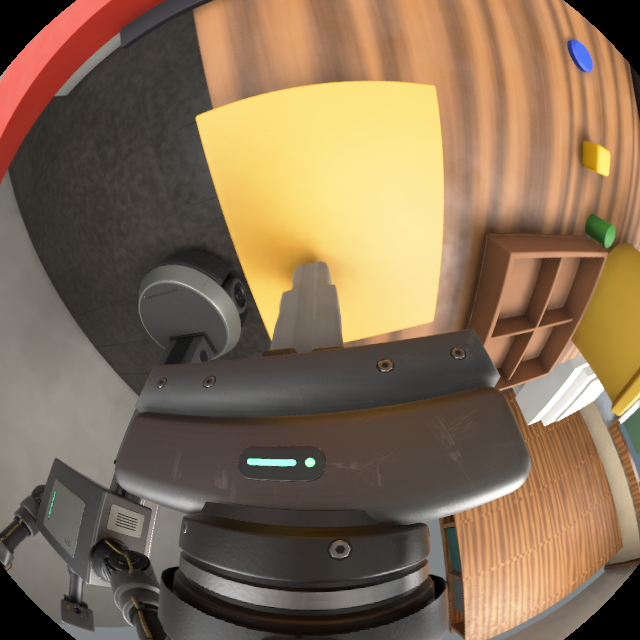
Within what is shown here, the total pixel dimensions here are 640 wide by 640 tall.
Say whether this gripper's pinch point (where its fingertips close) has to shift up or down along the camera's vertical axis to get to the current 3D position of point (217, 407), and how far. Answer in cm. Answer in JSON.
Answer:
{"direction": "down", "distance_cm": 5.1}

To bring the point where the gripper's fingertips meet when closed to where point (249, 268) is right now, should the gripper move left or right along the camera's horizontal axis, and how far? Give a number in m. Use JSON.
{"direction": "left", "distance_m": 0.041}

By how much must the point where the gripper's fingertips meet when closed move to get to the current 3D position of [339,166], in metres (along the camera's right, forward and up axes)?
(0.015, -0.034, 0.058)

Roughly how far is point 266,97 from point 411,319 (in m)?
0.189

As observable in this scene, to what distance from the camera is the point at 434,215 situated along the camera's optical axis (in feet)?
0.455

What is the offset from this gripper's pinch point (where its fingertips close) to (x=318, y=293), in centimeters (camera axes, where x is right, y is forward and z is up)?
(0.3, -3.6, -1.5)

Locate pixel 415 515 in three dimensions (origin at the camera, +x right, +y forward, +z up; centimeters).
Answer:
(1.8, 3.2, -3.6)

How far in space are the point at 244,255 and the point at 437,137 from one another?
0.143m

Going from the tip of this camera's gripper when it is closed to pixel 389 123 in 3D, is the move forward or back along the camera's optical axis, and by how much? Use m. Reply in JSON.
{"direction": "back", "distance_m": 0.049}

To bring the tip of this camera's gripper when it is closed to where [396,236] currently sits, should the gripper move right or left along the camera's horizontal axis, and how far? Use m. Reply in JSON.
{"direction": "right", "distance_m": 0.054}

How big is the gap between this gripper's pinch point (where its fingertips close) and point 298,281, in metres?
0.025

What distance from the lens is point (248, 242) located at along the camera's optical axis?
5.43 inches

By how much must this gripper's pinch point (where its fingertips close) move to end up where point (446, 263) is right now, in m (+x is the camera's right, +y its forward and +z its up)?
(0.145, 0.090, 0.036)

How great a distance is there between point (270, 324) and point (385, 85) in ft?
0.583

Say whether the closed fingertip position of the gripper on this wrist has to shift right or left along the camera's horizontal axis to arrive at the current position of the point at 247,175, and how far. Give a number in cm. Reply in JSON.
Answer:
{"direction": "left", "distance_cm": 3.6}

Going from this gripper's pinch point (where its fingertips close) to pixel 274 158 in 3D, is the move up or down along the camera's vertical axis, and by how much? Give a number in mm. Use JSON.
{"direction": "up", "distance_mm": 60}

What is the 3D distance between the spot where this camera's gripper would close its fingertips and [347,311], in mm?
44

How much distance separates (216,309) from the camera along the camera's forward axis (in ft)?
2.999

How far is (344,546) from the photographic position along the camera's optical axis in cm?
2.6

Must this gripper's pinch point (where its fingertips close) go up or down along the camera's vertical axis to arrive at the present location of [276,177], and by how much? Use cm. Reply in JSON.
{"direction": "up", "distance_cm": 5.1}
